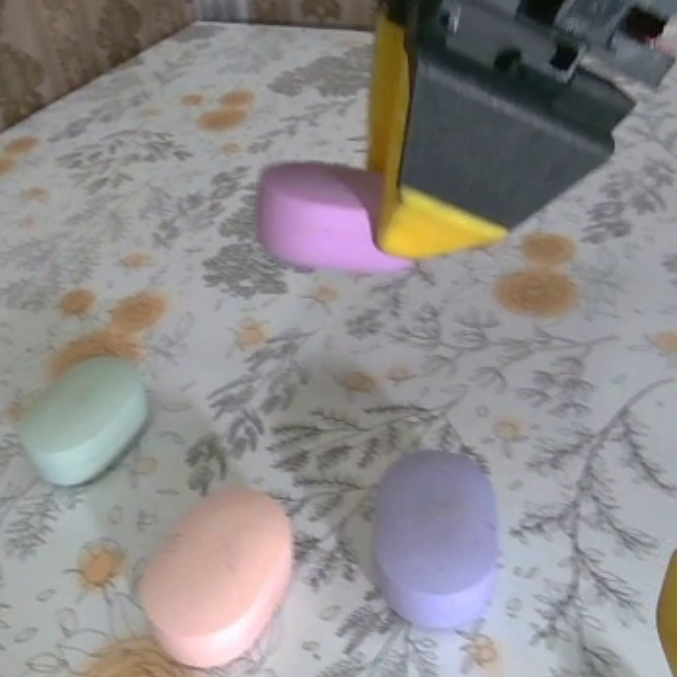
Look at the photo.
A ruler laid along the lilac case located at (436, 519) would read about 2 in.
